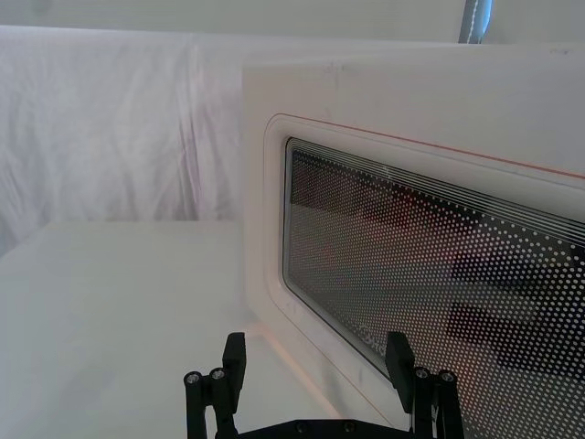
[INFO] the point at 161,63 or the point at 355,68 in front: The point at 355,68
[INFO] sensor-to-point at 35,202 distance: 668 millimetres
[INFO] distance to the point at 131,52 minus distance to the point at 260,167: 294 millimetres
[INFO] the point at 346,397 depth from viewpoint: 259 millimetres
